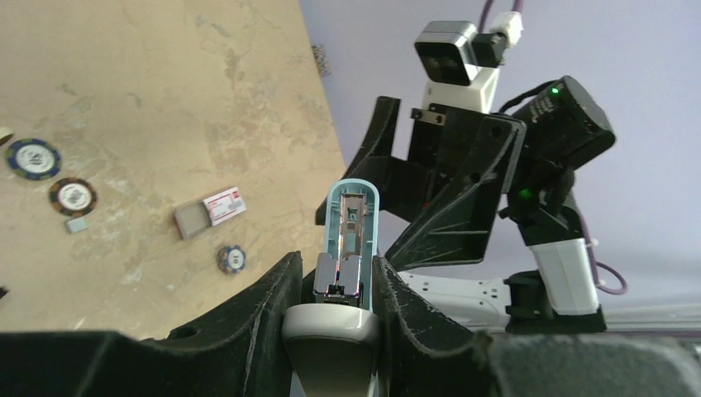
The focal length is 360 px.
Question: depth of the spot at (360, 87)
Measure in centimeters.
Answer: 83.9 centimeters

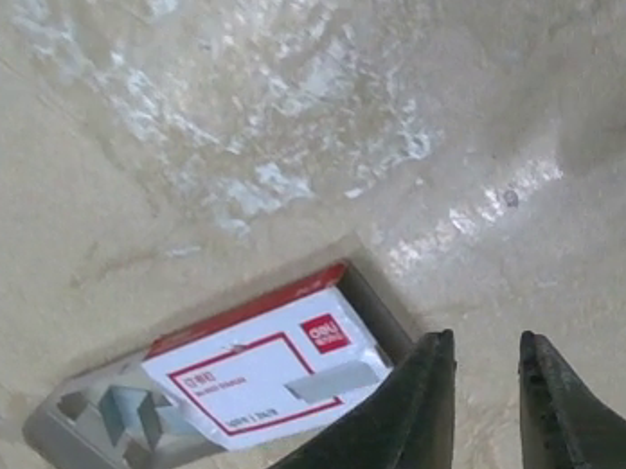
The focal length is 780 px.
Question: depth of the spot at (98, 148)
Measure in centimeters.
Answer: 20.3 centimeters

